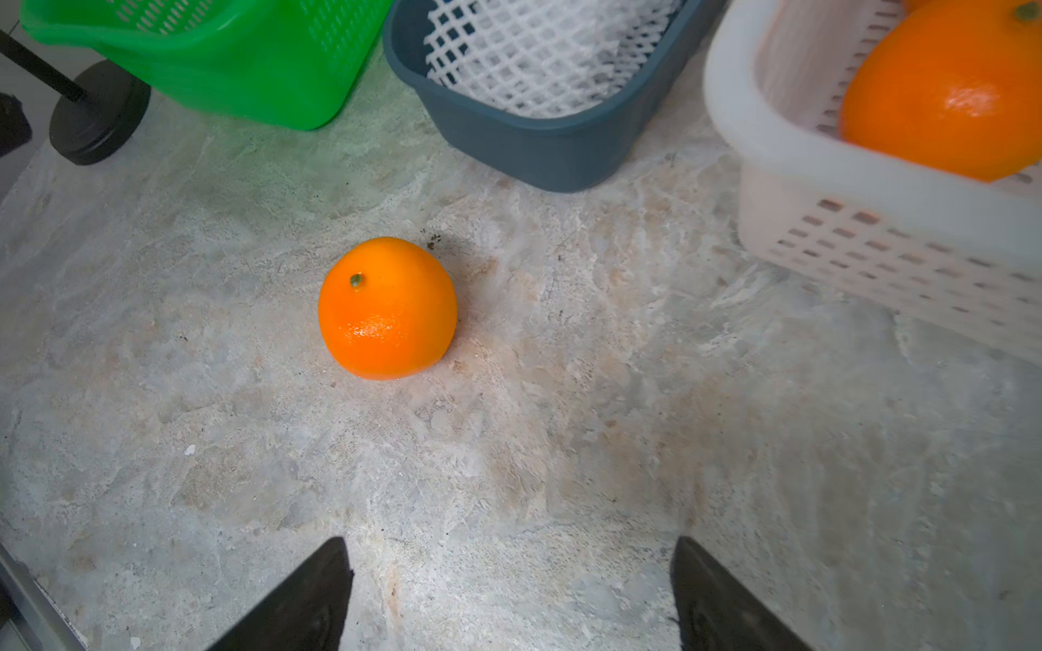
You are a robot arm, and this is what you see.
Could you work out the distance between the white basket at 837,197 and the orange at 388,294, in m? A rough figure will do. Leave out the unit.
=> 0.17
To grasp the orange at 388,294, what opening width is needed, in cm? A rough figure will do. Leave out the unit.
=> 7
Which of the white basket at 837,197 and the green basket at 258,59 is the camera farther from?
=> green basket
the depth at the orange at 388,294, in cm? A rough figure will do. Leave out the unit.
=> 19
